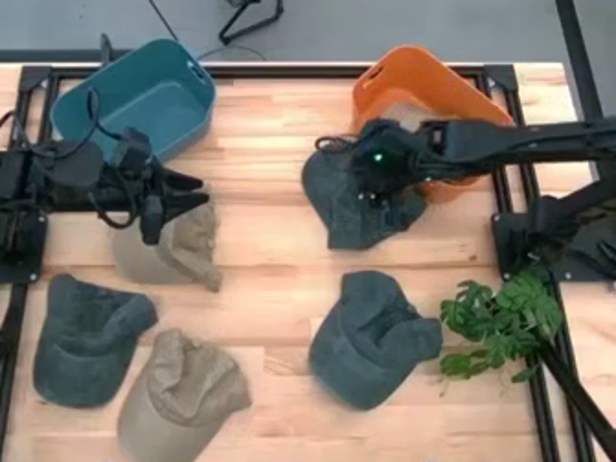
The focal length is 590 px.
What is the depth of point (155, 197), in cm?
72.5
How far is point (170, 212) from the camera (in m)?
0.778
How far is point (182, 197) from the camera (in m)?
0.774
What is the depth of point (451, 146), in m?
0.773
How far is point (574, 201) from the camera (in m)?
0.849
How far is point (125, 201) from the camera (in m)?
0.758
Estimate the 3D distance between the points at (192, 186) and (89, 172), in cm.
19.0
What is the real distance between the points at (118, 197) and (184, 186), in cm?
10.8
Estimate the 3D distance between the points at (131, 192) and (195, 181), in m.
0.104
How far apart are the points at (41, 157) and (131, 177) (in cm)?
11.9
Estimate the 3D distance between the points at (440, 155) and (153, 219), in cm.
38.2
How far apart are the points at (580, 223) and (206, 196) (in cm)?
55.1
